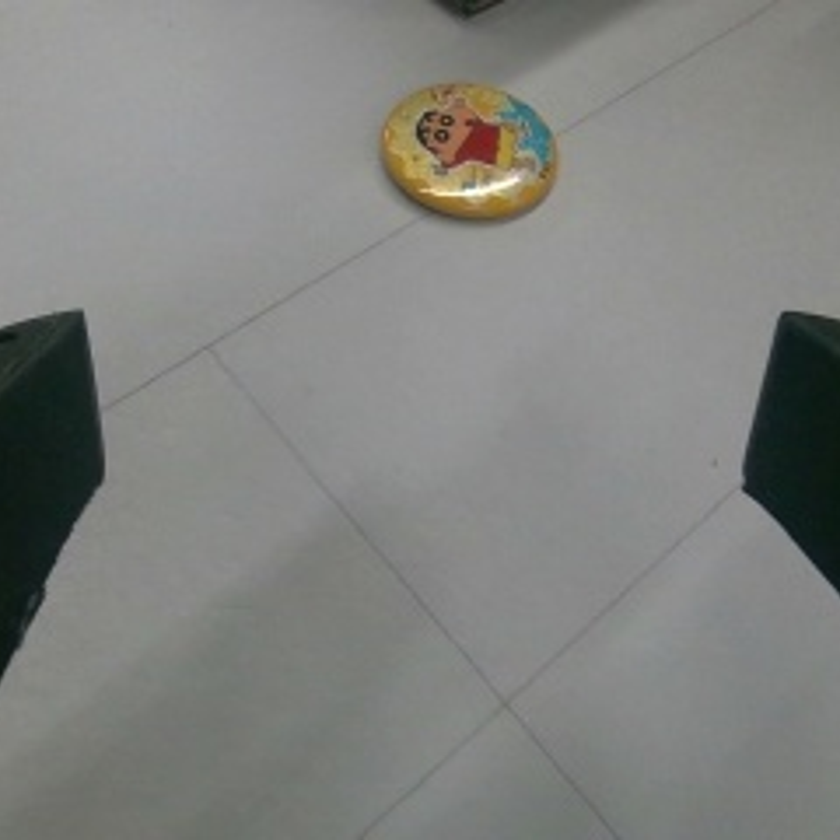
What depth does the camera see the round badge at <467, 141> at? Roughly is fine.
about 18 cm

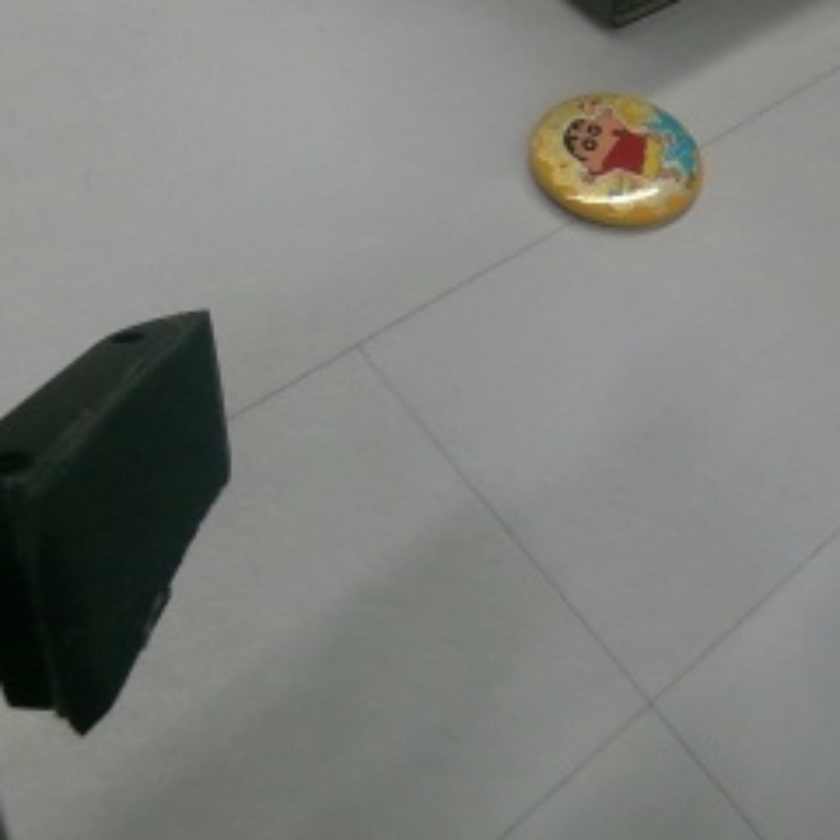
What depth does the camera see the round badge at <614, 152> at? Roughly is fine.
about 19 cm

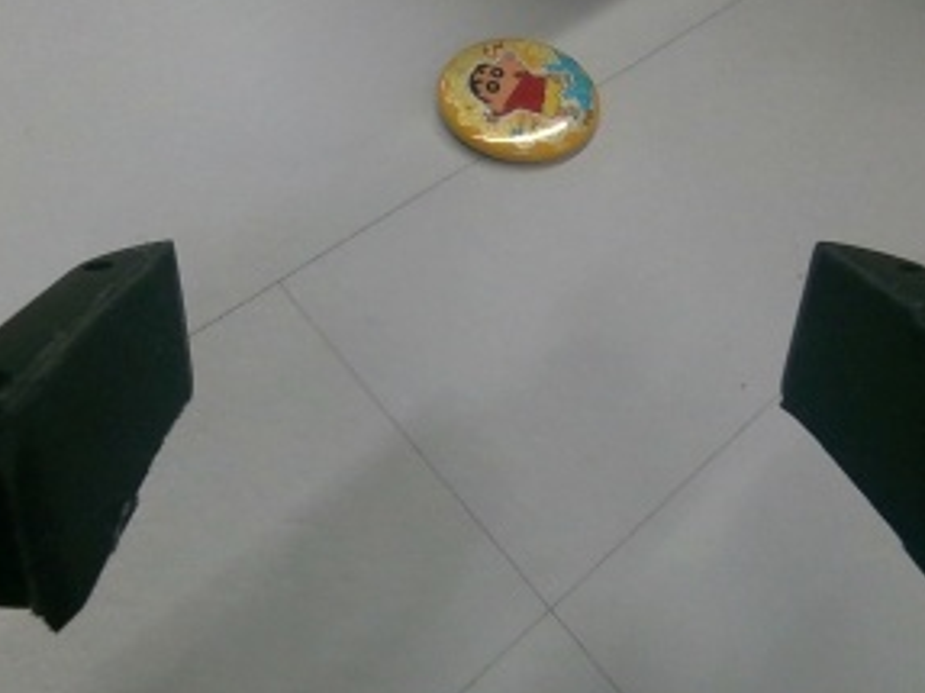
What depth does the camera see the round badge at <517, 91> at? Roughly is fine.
about 18 cm

